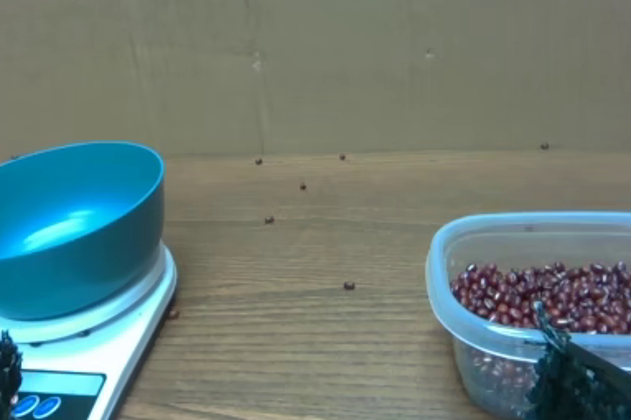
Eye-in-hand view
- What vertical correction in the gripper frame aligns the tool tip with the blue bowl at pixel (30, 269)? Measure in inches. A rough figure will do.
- down: 4 inches
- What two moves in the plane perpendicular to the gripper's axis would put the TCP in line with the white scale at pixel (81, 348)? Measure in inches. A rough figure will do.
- left: 5 inches / down: 7 inches
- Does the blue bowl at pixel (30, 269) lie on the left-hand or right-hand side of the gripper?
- left
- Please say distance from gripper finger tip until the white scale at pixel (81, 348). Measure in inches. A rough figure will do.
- ~11 inches
